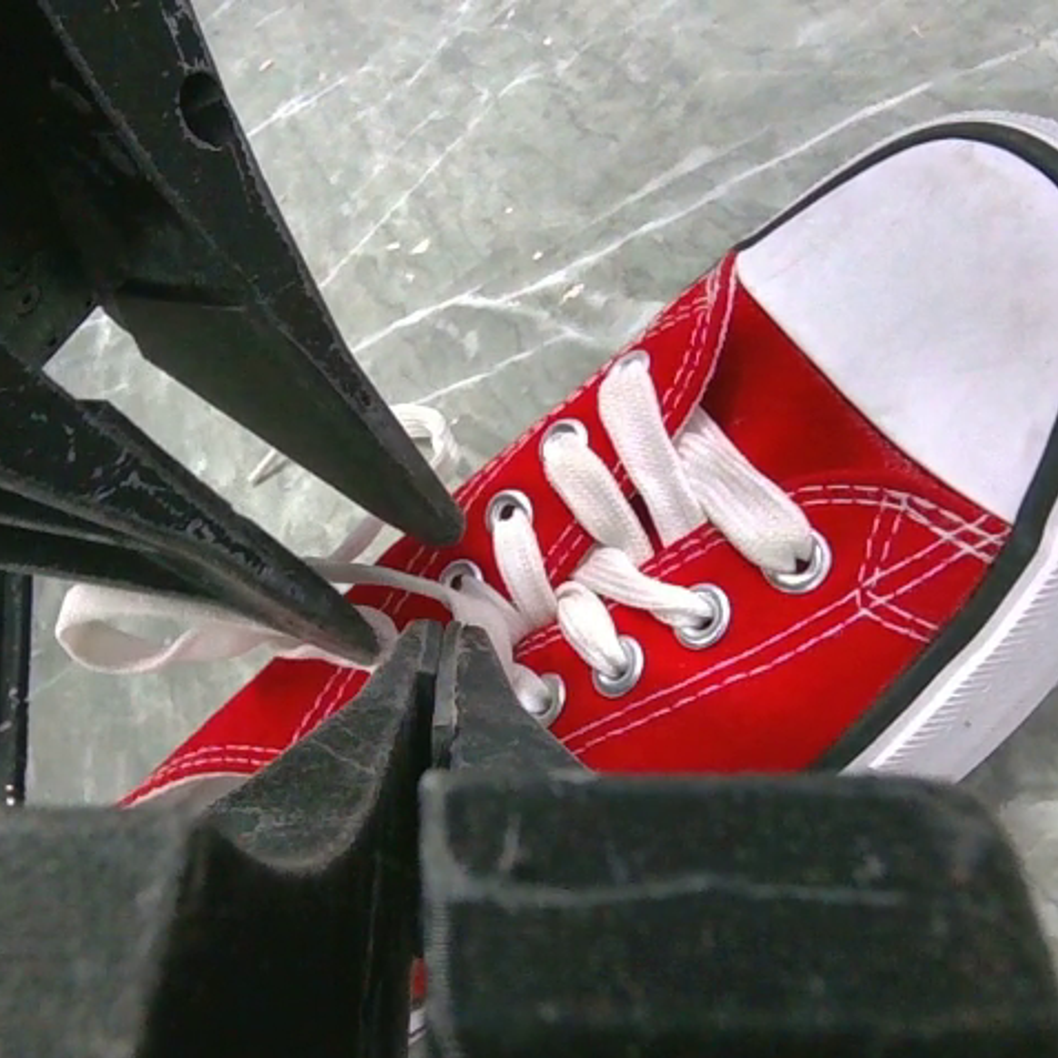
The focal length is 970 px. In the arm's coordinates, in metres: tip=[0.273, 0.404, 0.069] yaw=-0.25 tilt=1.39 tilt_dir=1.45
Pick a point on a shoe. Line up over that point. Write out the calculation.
Shoe: at (790, 564)
Spot straight below the gripper: (448, 648)
Error right in the picture ≈ 0.050 m
Error up in the picture ≈ 0.007 m
Picture right, in the arm's axes = (cos(yaw), sin(yaw)) = (cos(-0.25), sin(-0.25)) = (0.969, -0.247)
Picture up, in the arm's axes = (-sin(yaw), cos(yaw)) = (0.247, 0.969)
Move = error right × picture right + error up × picture up = 0.050 × (0.969, -0.247) + 0.007 × (0.247, 0.969) = (0.050, -0.006) m
Goal = tip + move = (0.273, 0.404) + (0.050, -0.006) = (0.323, 0.398) m
Length of the move = √(0.050² + (-0.006)²) = 0.050 m
Lined up already (within 0.02 m)? 0.050 ≥ 0.02, so no
